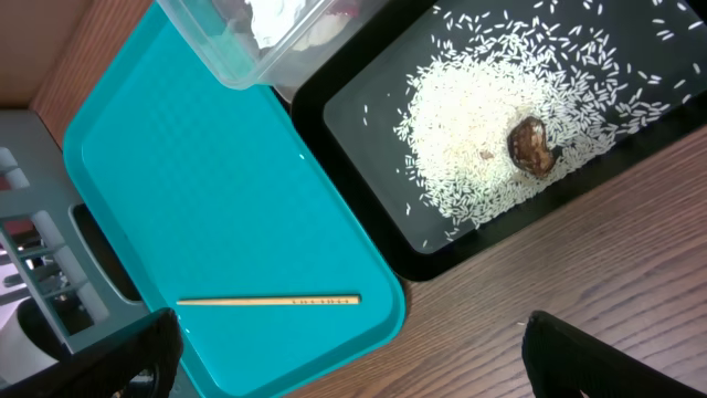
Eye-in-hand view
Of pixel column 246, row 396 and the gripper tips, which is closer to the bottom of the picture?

pixel column 246, row 396

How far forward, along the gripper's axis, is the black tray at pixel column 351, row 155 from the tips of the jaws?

240 mm

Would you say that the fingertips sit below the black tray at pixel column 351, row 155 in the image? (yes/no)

yes

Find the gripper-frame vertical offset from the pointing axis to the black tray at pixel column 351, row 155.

29 mm down

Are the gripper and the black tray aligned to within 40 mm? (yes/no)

yes

